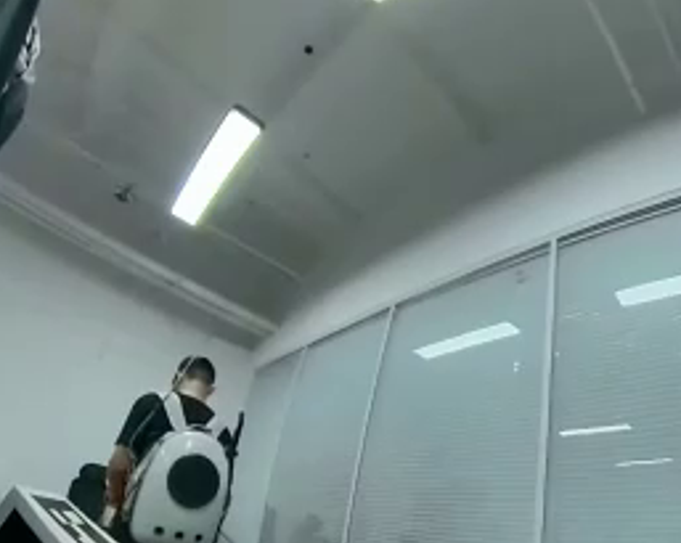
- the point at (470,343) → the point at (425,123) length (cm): 172
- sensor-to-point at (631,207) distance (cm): 130
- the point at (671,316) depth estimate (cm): 94
